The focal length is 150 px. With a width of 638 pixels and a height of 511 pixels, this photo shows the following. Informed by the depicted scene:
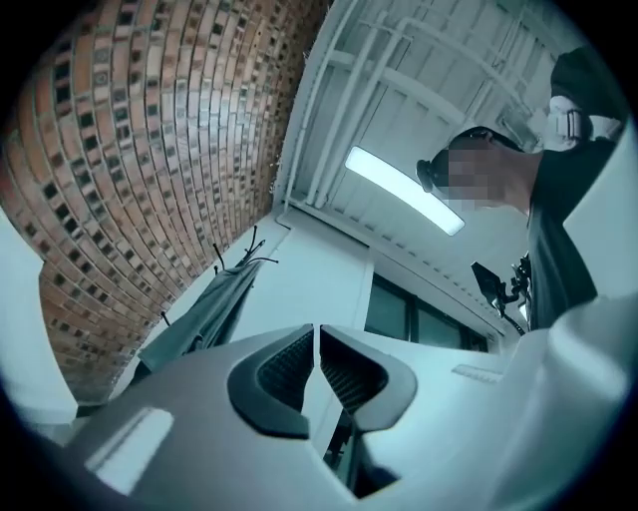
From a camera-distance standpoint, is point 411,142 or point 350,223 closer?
point 411,142

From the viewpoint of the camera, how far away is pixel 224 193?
888 millimetres

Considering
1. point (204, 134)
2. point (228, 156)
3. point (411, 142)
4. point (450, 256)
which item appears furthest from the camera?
point (450, 256)

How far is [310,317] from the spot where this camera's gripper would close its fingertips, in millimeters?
1130

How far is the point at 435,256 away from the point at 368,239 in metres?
1.05

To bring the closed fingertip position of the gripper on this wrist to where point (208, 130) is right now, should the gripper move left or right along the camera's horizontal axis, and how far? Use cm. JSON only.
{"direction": "left", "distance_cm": 55.0}

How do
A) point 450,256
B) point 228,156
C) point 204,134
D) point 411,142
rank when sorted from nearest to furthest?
point 204,134 → point 228,156 → point 411,142 → point 450,256

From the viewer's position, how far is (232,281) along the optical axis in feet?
1.84

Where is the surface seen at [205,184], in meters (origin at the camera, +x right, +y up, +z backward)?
(-0.649, 0.402, -0.699)

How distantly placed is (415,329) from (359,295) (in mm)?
1160

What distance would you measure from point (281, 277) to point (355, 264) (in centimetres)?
83.8

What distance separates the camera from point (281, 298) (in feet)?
3.81

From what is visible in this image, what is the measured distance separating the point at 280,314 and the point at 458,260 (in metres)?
2.39

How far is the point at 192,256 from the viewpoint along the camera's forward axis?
34.08 inches

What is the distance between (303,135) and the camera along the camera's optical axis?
1104mm

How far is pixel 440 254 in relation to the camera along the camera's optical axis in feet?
5.79

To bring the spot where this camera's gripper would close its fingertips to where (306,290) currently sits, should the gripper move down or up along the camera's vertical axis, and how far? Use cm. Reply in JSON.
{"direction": "down", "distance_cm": 26.6}

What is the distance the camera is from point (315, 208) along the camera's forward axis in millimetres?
1832

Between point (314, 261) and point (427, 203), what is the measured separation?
1174 mm

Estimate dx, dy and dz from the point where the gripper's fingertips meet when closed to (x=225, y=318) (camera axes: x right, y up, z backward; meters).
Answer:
(-0.373, -0.201, -0.399)

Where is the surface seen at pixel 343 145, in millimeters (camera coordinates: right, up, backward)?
(219, 984, -1178)

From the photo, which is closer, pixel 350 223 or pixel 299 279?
pixel 299 279

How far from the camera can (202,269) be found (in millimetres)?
1029

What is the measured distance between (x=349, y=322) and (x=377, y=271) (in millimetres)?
1110

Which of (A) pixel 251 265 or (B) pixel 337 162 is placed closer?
(A) pixel 251 265

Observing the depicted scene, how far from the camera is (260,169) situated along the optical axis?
111.2cm

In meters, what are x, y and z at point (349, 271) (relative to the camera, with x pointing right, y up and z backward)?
(0.323, -0.190, -1.577)
